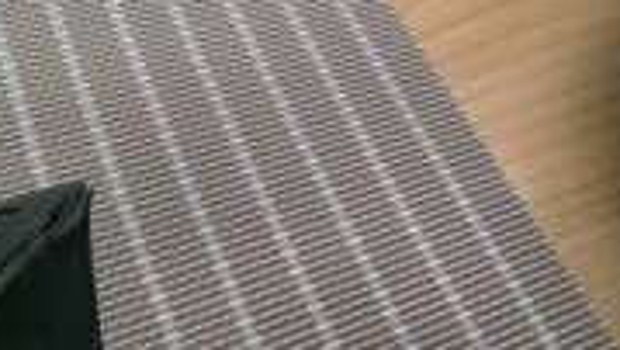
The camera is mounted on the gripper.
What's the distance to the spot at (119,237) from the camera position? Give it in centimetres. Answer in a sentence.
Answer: The distance from the camera to the spot at (119,237) is 14.0 centimetres.
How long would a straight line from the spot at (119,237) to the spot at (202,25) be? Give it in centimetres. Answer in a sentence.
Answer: The 3D distance between the spot at (119,237) and the spot at (202,25) comes to 5.7 centimetres.
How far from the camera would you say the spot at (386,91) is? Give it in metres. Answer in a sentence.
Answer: The spot at (386,91) sits 0.169 metres from the camera.
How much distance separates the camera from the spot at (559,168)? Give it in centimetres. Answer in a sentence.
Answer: From where the picture was taken, the spot at (559,168) is about 16.3 centimetres away.
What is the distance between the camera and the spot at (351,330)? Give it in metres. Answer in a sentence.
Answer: Seen from the camera, the spot at (351,330) lies at a depth of 0.136 metres.
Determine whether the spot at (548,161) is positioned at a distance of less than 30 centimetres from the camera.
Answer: Yes
